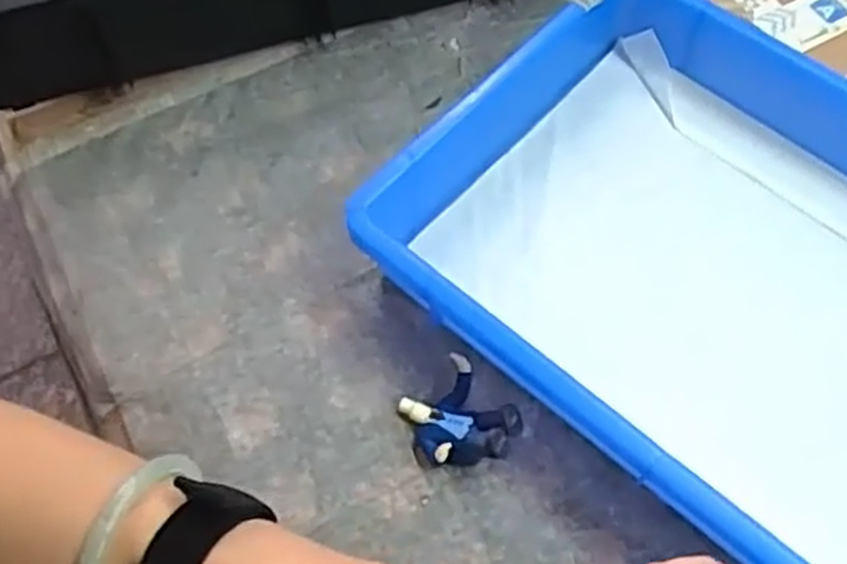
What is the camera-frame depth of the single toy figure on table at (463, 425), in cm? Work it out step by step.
Edge pixels: (451, 353), (522, 433)
Actual size across the line of sight ~ 5.0 cm
Size in the image = sqrt((522 - 451)**2 + (433 - 353)**2) = 107 px
Focal length ~ 850 px
Distance from the camera = focal length * actual size / size in the image = 850 * 5.0 / 107 = 39.7 cm
